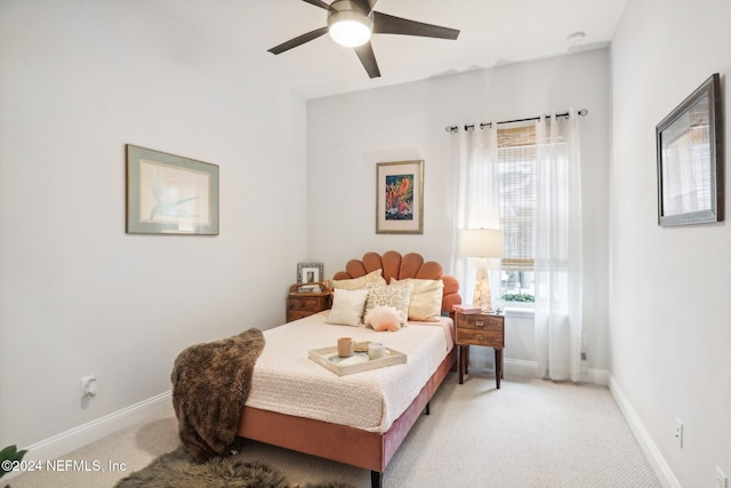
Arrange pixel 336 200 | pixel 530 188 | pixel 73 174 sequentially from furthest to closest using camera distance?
1. pixel 336 200
2. pixel 530 188
3. pixel 73 174

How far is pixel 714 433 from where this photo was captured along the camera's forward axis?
5.13ft

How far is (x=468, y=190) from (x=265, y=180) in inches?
83.7

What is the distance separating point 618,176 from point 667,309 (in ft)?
4.93

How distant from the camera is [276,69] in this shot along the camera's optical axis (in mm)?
3963

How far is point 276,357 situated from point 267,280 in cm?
180

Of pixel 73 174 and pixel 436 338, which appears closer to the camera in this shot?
pixel 73 174

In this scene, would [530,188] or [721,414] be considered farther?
[530,188]

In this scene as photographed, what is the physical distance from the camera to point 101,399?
2615 mm

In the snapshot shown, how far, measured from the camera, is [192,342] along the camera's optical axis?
3.30 meters

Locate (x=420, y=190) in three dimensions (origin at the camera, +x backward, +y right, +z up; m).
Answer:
(-4.21, 0.60, 0.58)

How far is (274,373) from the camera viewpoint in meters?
2.24

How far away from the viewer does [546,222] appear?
3621 millimetres

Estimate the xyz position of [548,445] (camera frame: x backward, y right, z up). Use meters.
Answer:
(-2.50, 1.18, -1.29)

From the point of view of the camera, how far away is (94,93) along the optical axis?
2.58m

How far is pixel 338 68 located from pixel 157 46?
1662mm

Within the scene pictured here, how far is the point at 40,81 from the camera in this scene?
2.31 m

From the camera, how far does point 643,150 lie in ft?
8.25

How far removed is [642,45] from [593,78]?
1.14 metres

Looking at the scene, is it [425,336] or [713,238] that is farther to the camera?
[425,336]

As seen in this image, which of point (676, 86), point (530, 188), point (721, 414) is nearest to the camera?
point (721, 414)

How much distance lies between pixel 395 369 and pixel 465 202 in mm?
2210

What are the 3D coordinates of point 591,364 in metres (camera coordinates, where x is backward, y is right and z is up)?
(-3.59, 2.08, -1.11)
